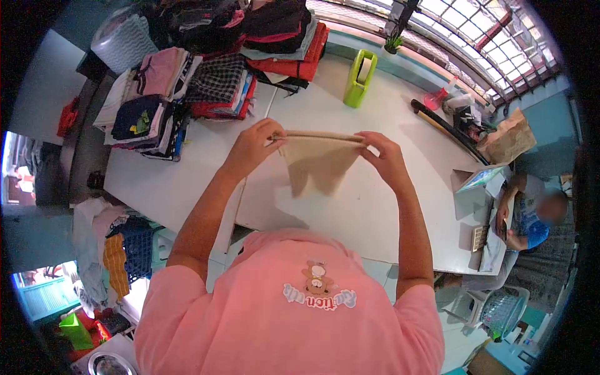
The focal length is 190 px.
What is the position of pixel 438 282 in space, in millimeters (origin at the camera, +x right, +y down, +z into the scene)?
(923, 595, 855)

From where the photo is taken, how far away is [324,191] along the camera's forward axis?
0.534 m

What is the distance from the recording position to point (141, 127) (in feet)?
1.164

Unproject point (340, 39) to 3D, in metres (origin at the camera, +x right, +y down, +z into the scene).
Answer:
(0.183, -0.596, 0.570)

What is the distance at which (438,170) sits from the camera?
553mm

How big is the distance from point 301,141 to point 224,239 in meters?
0.404

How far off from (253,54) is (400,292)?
689 mm

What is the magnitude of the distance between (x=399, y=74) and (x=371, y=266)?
82.3 cm

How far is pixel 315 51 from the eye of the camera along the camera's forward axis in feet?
1.506

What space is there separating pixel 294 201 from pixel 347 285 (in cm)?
33.9

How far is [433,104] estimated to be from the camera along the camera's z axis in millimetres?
548

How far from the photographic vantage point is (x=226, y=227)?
567 mm

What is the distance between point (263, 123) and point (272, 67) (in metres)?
0.284

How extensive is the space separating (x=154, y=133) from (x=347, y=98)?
0.586 metres

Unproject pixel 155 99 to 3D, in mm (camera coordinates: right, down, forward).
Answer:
(-374, -241, 371)

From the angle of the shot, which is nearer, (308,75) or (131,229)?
(308,75)

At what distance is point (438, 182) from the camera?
548 mm

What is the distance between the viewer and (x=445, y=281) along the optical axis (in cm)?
82.5

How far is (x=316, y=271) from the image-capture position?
26.7 cm

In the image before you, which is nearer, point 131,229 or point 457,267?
point 457,267
